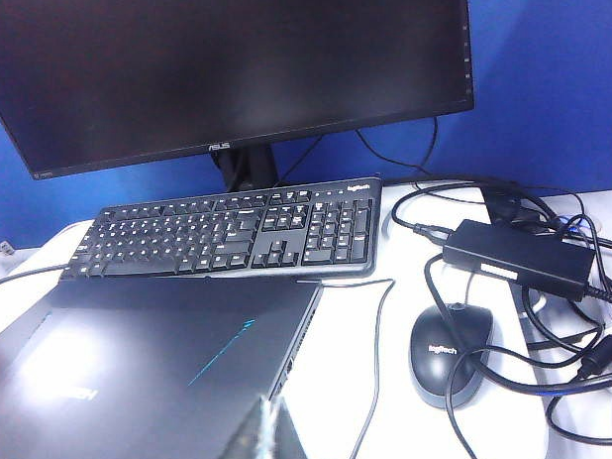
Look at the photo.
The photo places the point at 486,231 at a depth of 47.1cm.
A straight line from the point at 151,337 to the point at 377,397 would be 22.8cm long.
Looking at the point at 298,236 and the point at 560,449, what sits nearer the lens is the point at 560,449.
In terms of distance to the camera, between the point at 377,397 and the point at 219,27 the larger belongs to the point at 219,27.
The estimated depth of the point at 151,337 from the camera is 44.4cm.
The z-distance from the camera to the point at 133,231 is 64.7cm.
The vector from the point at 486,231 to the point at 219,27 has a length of 36.1cm.
